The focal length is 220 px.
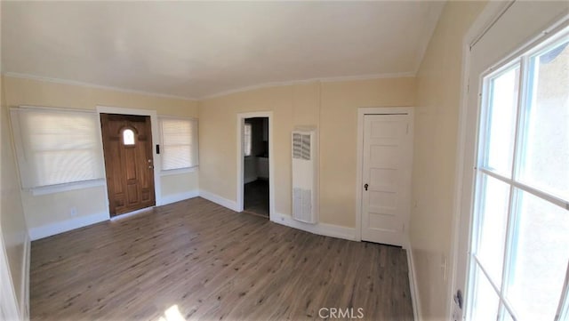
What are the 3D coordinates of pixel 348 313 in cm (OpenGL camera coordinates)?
(58, -139, -197)

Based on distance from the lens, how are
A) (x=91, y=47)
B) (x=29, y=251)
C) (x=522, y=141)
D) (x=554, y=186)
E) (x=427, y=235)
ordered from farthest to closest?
1. (x=29, y=251)
2. (x=91, y=47)
3. (x=427, y=235)
4. (x=522, y=141)
5. (x=554, y=186)

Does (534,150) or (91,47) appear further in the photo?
(91,47)

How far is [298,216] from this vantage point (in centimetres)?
358

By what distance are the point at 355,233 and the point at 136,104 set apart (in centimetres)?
471

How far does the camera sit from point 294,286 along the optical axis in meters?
2.31

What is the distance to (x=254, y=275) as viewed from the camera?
249 cm

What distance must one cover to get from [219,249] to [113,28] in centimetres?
271

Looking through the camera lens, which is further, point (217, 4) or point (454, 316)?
point (217, 4)

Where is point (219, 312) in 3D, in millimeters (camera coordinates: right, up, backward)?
(-593, -1379, -1971)

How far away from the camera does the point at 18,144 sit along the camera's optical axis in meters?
3.08

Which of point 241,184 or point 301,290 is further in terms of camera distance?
point 241,184

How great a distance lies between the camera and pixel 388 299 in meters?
2.13

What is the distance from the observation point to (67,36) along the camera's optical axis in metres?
1.96

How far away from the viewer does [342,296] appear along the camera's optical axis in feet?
7.12

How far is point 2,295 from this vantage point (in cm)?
117

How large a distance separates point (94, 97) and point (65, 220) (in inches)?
83.6

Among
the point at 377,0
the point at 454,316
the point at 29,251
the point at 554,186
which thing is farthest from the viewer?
the point at 29,251

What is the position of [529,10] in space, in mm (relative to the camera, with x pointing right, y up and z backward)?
(606, 372, -538)

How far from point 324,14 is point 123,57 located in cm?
234

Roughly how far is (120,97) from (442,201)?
16.8ft

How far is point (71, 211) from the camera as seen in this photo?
3650 millimetres

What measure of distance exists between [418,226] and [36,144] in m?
5.24
